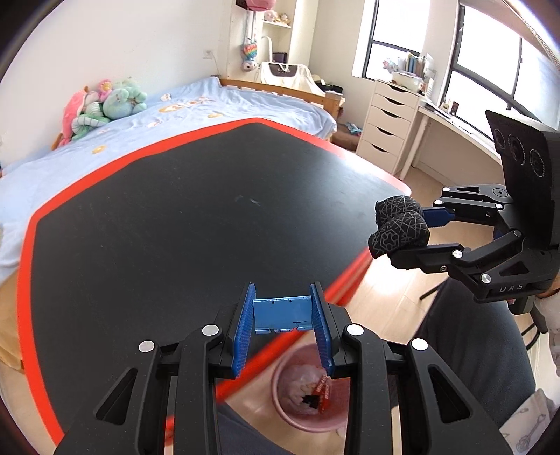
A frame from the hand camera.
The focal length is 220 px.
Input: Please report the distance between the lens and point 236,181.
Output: approx. 0.337 meters
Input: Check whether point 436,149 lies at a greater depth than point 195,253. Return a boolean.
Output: true
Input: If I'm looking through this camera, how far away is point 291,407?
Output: approx. 0.440 meters
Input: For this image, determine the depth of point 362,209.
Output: approx. 0.318 meters
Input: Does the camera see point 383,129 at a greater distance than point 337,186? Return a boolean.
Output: true
